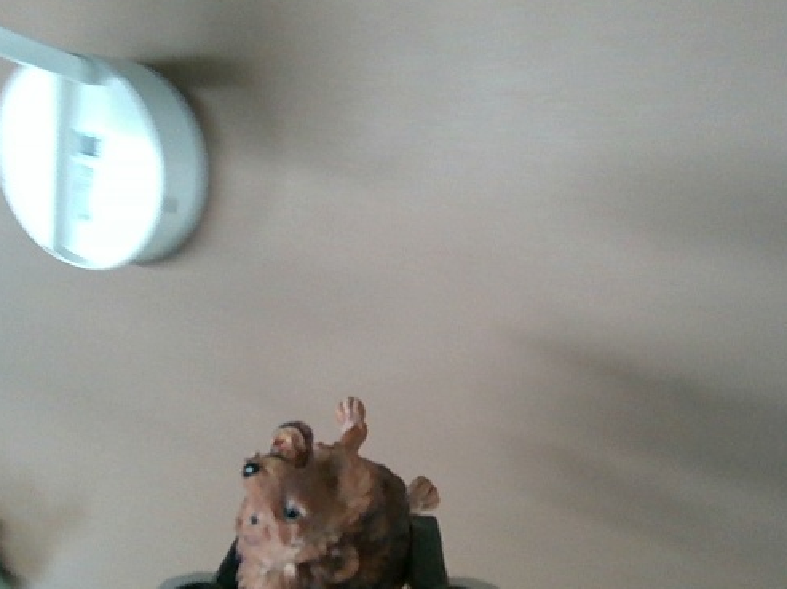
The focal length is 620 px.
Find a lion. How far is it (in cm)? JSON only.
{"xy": [320, 551], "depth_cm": 10.6}
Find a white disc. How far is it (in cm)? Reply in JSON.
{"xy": [98, 162], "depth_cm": 34.2}
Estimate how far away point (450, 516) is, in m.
0.349
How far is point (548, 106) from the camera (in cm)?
27.5
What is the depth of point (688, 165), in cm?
26.0
